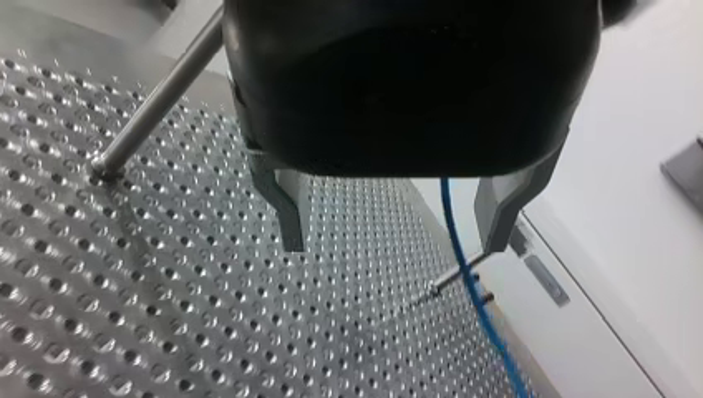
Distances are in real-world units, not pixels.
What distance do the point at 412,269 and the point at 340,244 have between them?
0.112m

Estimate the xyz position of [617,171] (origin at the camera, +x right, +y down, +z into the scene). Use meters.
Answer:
(0.617, -0.102, 1.199)

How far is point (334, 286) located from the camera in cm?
38.2

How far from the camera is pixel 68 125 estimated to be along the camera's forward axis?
285 mm

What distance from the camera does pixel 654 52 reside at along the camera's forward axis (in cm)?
117.2

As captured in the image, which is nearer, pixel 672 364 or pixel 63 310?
pixel 63 310

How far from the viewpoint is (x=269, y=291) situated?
0.322 m

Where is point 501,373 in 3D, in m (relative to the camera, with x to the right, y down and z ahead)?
(0.148, 0.164, 0.520)

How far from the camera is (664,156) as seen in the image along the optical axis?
1153mm

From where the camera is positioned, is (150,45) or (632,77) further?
(150,45)

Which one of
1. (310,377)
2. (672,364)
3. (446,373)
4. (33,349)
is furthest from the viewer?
(672,364)

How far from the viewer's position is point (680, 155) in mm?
1124

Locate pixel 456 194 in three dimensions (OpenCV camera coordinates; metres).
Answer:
(0.223, -0.045, 1.126)

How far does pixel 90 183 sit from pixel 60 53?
0.106 meters

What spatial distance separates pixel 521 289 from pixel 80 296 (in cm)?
96.8

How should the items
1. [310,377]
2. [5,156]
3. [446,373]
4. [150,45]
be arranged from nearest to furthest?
[5,156] < [310,377] < [446,373] < [150,45]

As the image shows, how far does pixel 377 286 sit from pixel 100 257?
9.46 inches

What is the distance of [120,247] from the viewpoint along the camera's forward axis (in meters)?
0.256

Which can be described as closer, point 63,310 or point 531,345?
point 63,310

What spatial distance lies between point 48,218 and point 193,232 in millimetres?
82

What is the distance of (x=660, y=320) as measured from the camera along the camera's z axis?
115.2 centimetres

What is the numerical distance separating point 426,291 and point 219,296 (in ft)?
0.874

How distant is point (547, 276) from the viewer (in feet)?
3.403
